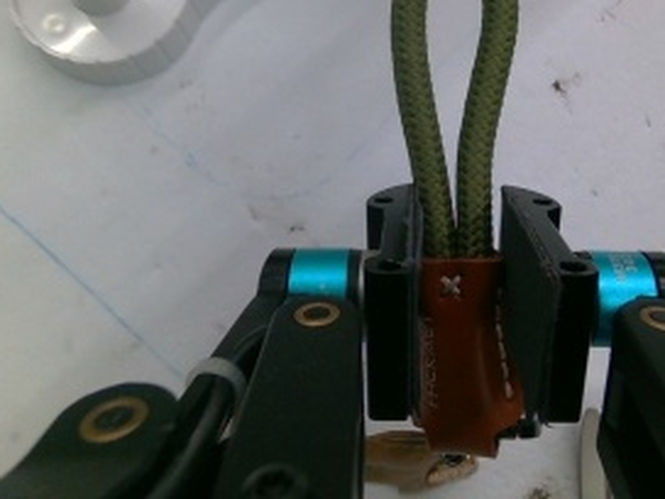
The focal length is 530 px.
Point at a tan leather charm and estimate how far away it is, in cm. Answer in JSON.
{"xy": [470, 395], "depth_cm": 8.4}
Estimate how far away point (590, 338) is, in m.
0.076
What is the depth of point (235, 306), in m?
0.178
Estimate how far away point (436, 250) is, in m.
0.092
